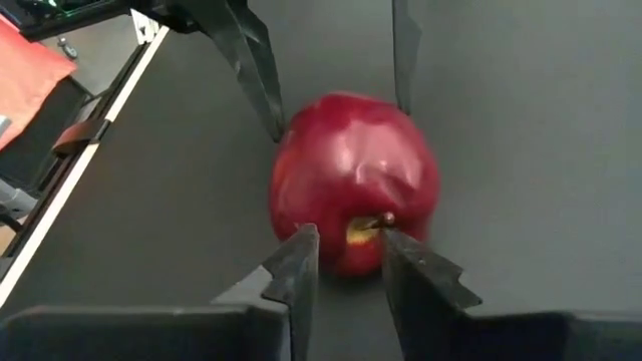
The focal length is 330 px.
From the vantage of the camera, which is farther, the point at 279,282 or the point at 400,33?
the point at 400,33

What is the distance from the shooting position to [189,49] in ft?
1.137

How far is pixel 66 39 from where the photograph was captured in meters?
2.949

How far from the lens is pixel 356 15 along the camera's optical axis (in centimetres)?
28.8

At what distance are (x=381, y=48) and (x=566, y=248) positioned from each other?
7.17 inches

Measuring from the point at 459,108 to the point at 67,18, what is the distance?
605 millimetres

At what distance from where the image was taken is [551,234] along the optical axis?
14.1cm

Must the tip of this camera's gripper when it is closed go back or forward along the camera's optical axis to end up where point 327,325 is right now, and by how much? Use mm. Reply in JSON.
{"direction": "forward", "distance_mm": 37}

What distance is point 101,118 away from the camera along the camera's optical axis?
0.302 m

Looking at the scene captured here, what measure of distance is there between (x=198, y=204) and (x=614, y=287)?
8.40 inches

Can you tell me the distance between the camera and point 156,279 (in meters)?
0.187

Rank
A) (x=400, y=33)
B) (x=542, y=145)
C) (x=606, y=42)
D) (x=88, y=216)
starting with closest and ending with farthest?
(x=400, y=33)
(x=542, y=145)
(x=606, y=42)
(x=88, y=216)

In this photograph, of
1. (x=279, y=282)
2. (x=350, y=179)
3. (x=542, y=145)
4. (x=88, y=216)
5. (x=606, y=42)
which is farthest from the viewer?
(x=88, y=216)

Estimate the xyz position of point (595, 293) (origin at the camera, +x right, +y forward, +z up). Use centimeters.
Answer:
(10.5, 12.5, -4.3)

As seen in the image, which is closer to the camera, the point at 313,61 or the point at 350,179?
the point at 350,179

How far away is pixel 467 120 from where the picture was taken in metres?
0.187

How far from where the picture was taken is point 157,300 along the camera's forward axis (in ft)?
0.585

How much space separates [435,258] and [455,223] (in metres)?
0.082

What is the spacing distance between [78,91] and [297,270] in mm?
2981

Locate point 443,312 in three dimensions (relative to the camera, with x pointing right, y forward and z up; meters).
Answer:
(0.024, 0.064, -0.026)

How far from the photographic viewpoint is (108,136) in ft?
0.956

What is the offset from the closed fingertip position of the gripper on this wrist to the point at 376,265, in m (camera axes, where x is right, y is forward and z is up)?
(0.011, 0.019, -0.014)

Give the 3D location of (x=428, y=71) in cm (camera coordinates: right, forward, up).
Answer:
(7.2, 22.0, 7.5)

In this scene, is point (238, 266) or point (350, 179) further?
point (238, 266)

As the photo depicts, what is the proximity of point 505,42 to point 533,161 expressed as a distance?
0.100m

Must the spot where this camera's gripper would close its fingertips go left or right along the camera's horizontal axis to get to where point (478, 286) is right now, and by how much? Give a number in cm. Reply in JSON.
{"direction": "right", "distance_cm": 2.2}

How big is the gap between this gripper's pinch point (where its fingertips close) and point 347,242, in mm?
13
